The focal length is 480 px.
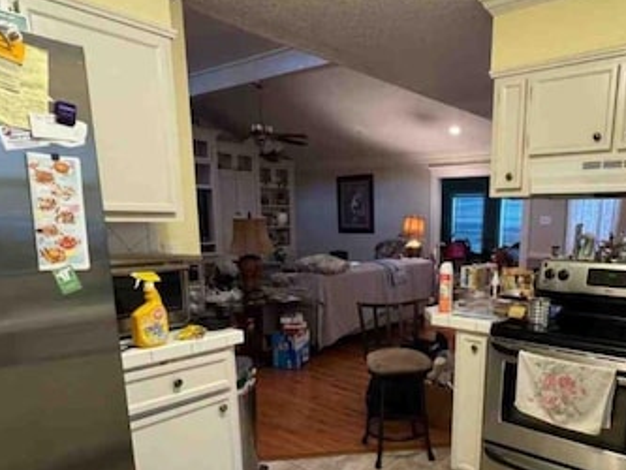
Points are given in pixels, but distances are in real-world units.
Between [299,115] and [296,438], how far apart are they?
5429 mm

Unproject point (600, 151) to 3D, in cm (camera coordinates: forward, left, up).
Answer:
(210, -132, 38)

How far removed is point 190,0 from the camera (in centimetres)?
274

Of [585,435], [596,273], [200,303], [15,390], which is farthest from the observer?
[200,303]

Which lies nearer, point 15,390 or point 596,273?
point 15,390

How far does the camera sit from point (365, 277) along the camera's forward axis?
565 centimetres

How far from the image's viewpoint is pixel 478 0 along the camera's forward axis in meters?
2.46

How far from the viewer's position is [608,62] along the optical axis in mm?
2090

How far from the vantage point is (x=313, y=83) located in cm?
649

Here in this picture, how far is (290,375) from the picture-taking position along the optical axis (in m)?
4.46

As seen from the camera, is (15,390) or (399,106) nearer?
(15,390)

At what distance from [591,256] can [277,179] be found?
7.16m

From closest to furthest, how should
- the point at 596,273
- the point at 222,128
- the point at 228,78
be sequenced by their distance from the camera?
the point at 596,273 → the point at 228,78 → the point at 222,128

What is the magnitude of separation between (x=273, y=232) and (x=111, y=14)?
691 cm

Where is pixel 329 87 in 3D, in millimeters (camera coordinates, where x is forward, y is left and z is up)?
(6431, -306, 1745)

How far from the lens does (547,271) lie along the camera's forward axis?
88.4 inches

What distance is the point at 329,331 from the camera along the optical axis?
5155 millimetres

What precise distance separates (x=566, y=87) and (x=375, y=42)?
1.22m

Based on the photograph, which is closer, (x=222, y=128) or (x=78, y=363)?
(x=78, y=363)

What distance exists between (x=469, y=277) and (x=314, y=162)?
643 centimetres

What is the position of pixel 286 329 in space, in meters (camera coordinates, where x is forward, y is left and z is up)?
(4.70, 0.21, -0.95)

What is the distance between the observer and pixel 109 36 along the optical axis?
2085 millimetres

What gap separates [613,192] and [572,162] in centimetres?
24
